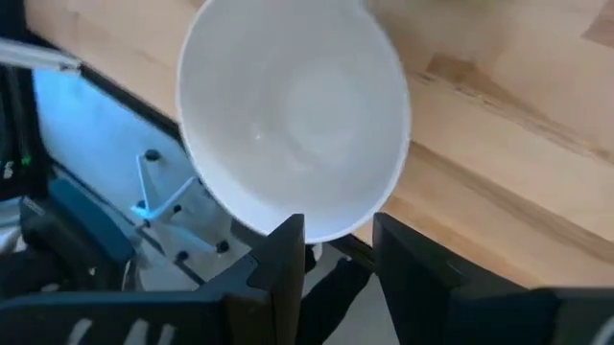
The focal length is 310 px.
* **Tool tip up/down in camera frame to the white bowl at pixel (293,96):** Up
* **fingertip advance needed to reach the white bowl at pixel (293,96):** 14.3 cm
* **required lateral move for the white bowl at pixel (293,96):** Left
